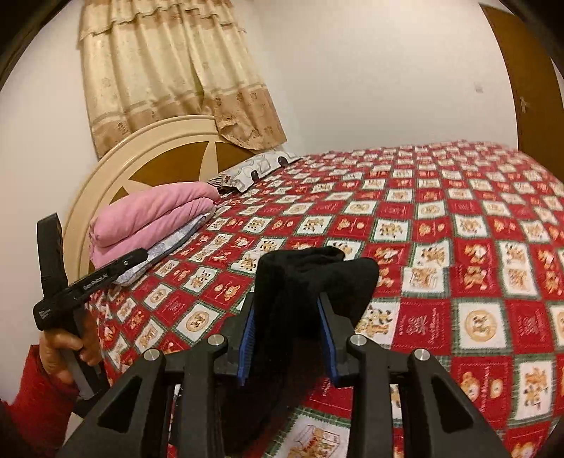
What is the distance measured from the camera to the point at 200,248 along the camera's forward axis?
0.61 m

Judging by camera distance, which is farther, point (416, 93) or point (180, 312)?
point (416, 93)

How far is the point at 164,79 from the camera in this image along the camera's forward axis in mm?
871

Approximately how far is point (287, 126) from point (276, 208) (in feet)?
4.99

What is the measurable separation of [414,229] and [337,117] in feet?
5.83

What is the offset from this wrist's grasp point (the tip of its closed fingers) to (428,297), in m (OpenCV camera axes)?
(0.199, 0.040, 0.115)

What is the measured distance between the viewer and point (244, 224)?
2.108 feet

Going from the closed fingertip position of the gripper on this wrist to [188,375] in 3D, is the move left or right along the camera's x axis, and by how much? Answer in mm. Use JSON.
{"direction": "left", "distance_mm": 32}

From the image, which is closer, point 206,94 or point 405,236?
point 405,236

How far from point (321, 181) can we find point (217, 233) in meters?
0.42

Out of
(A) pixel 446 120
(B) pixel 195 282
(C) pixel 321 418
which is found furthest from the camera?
(A) pixel 446 120

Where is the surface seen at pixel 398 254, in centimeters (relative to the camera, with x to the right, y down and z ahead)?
(19.8, 2.1, 33.7)

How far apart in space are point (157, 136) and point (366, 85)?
171.3 cm

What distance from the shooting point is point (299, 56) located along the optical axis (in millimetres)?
1512

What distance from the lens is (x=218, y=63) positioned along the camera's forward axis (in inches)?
44.54

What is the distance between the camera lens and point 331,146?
1.91 meters

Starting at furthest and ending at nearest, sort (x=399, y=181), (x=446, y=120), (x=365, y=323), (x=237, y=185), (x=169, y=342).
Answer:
(x=446, y=120)
(x=237, y=185)
(x=399, y=181)
(x=169, y=342)
(x=365, y=323)

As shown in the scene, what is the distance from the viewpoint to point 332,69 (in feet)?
4.85

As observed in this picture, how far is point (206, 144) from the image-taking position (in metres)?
1.15

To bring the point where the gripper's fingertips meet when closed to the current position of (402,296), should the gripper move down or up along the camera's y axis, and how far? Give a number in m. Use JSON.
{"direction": "down", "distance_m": 0.039}

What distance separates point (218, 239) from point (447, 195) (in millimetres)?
656

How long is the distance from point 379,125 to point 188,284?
1.94 metres

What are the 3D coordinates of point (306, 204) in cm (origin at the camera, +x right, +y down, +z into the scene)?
(6.8, -11.3, 63.1)

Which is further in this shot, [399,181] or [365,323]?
[399,181]

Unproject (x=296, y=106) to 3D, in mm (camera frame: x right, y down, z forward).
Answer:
(126, -1330, 1826)

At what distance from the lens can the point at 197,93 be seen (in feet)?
3.51

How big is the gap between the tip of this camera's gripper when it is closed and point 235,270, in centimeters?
33.3
